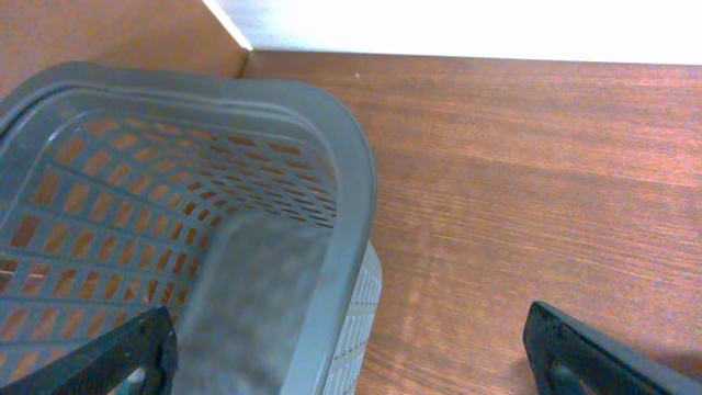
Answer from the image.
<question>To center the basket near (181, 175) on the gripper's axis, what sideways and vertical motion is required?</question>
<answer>Move the gripper 181 mm to the left and 70 mm down.</answer>
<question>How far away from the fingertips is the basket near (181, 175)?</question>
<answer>Around 337 mm, I'd say.</answer>
